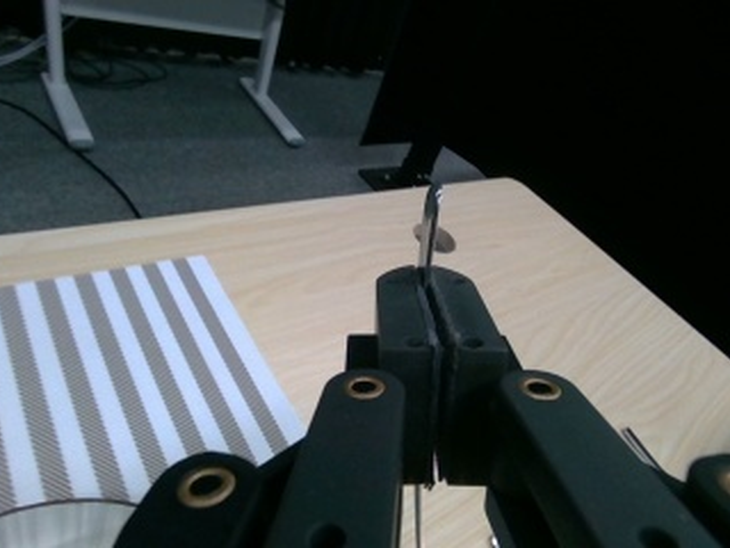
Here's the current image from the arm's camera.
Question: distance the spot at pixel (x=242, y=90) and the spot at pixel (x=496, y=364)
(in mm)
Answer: Somewhere around 2287 mm.

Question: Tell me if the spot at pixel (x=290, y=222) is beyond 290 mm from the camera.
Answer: Yes.

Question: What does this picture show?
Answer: A black gripper holds a thin, shiny metal item above a light wooden table with a striped mat on it.

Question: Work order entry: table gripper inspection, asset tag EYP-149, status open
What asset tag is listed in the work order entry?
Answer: EYP-149

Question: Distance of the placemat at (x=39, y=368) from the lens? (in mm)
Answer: Looks like 296 mm.

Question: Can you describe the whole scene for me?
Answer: A black robotic gripper with closed jaws holds a slim metal item over a pale wood-grain table. A striped mat lies on the left, with the curved rim of something round near the bottom edge. Beyond the table are a grey carpet, white furniture legs and dark cables.

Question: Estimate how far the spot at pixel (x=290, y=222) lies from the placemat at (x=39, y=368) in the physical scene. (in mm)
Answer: roughly 240 mm

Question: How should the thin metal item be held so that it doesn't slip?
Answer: Grip it firmly between the flat faces of the jaws and keep it steady while moving.

